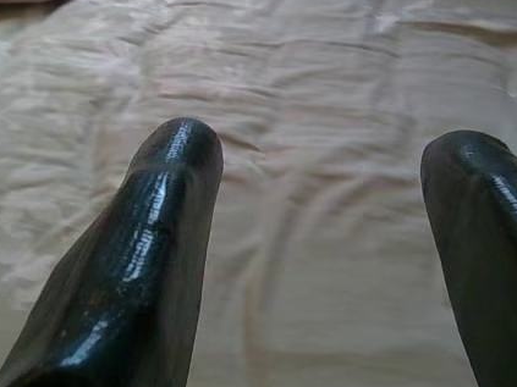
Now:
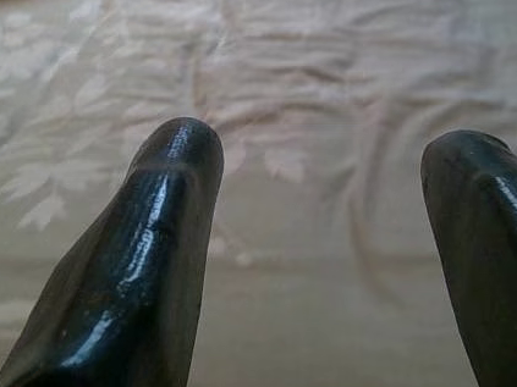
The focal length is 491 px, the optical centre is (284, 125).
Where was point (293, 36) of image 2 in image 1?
[211, 96]
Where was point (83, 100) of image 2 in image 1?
out of view
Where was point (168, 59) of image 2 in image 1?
[71, 114]
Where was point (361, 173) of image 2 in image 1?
[262, 255]
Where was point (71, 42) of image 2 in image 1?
out of view
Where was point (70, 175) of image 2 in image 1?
out of view
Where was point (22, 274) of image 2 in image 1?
out of view
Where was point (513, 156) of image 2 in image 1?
on the gripper
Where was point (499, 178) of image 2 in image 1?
on the gripper
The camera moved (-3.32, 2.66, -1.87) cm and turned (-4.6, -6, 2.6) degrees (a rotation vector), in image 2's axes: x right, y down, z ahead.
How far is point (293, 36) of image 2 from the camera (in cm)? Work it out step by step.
Match in image 1: (211, 96)
Lens distortion: small
Without the rotation = (211, 96) rotated by (4.6, 6, -2.6) degrees = (260, 59)
Parallax in x = 260 - 293 = -33 px
Pixels from centre = 260 - 284 = -24 px
Depth = (focal length * move right - pixels from centre * move ahead) / parallax = (491 * (-3.32) - (-24) * (-1.87)) / (-33) = (-1630.12 - 44.88) / (-33) = -1675 / (-33) = 50.8 cm
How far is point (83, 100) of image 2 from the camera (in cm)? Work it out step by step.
Match in image 1: out of view, so can't triangulate
Depth by eye ~ 43.6 cm
